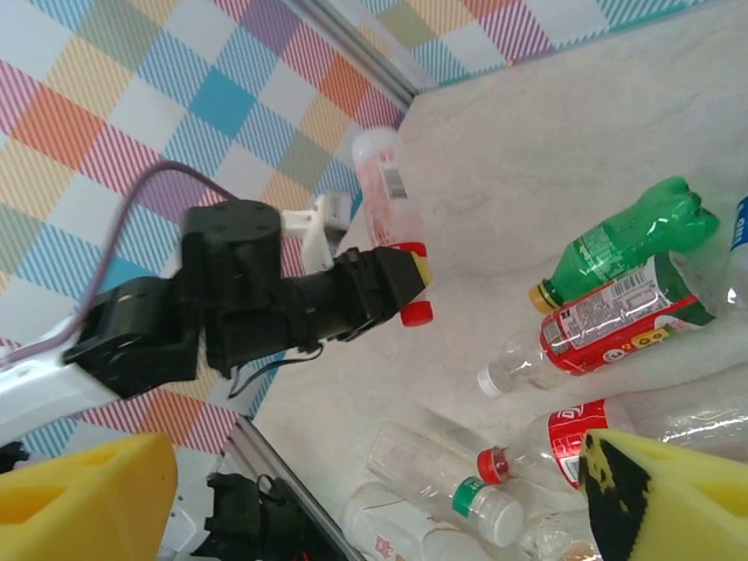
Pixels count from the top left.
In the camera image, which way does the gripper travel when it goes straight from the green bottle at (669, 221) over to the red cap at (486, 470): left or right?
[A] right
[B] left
[B] left
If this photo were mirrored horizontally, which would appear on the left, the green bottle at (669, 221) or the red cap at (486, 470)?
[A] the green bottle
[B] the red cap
[A] the green bottle
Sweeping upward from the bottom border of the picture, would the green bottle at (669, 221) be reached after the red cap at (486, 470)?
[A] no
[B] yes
[B] yes
